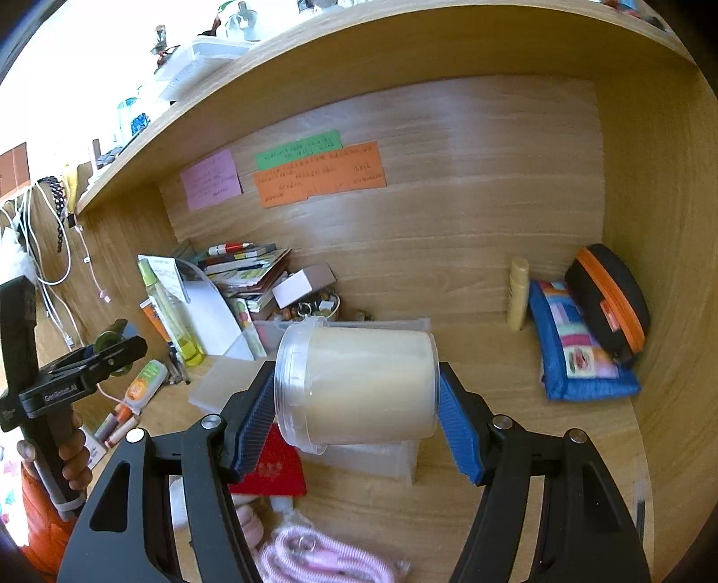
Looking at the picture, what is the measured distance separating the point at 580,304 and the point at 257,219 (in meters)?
0.49

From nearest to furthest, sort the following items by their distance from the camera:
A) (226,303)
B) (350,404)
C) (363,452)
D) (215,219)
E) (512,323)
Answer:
(350,404), (363,452), (512,323), (226,303), (215,219)

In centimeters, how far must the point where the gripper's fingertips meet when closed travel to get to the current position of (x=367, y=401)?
2.8

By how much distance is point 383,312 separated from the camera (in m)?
0.46

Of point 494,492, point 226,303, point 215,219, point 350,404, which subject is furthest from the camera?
point 215,219

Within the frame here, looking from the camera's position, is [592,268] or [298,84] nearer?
[298,84]

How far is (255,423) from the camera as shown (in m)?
0.08

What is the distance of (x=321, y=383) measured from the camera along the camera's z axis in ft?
0.34

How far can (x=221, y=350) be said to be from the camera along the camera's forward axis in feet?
1.49

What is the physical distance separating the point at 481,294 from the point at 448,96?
28.5 centimetres

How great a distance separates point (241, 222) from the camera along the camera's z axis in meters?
0.45

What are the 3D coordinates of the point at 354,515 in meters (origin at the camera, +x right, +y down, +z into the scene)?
(0.000, 0.199, 0.198)

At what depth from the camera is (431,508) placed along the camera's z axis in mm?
187

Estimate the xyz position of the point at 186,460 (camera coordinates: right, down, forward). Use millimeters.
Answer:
(-43, 42, 53)

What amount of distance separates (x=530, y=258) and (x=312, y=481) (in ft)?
1.29

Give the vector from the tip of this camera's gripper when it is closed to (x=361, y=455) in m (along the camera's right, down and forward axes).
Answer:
(0.005, 0.092, 0.072)

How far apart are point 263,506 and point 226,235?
44.7cm

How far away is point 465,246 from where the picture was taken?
0.36 meters

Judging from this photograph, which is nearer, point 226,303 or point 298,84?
point 298,84

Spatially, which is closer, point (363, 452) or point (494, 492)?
point (494, 492)

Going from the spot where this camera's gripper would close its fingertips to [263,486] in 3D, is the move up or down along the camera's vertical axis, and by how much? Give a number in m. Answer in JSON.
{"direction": "down", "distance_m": 0.120}

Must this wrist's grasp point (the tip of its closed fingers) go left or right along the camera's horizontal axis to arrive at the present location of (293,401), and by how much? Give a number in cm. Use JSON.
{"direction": "left", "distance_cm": 2.5}

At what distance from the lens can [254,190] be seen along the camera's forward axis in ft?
1.34

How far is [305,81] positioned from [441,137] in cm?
18.1

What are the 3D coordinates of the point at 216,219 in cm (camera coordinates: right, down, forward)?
(-25.9, -14.8, 46.2)

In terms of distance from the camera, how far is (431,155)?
310 mm

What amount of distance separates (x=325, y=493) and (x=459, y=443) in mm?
217
